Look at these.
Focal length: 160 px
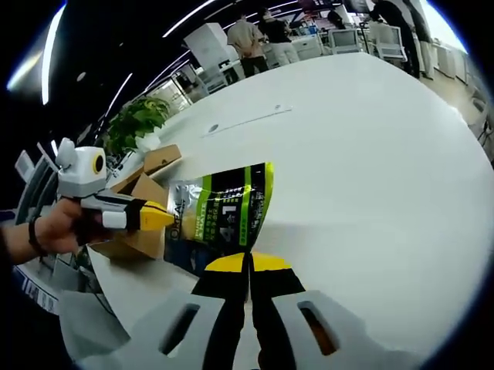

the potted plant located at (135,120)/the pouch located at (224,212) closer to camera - The pouch
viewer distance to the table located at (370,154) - 179 millimeters
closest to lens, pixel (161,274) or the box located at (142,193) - Pixel (161,274)
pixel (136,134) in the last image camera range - 565 millimeters
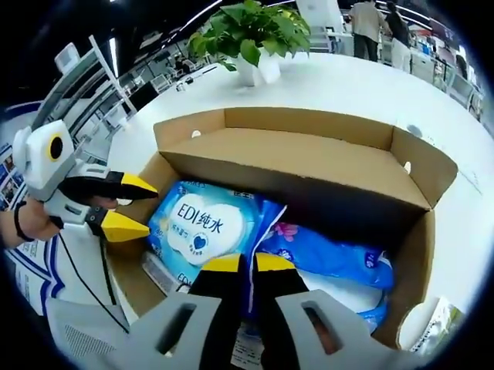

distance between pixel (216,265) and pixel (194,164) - 115 millimeters
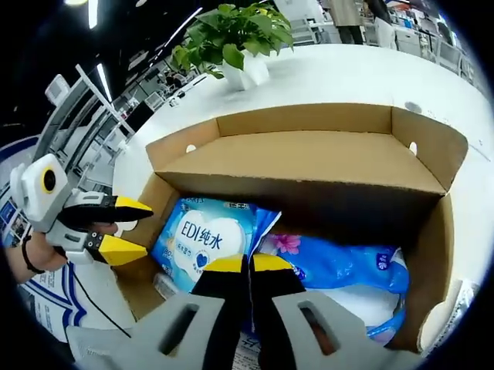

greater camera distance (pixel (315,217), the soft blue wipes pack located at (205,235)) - The soft blue wipes pack located at (205,235)
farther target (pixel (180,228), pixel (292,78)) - Pixel (292,78)
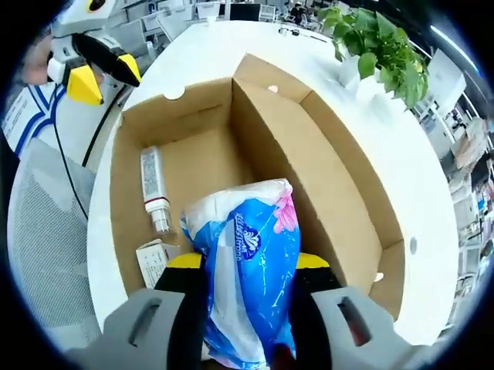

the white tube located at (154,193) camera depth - 167 millimeters
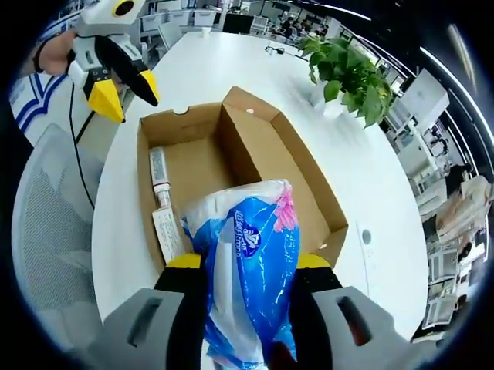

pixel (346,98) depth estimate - 356 millimeters
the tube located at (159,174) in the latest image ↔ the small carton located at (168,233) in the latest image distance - 114 millimeters
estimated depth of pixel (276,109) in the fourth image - 181 millimeters
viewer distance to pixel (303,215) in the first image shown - 179 millimeters
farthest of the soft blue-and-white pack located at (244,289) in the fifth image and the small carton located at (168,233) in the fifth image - The small carton
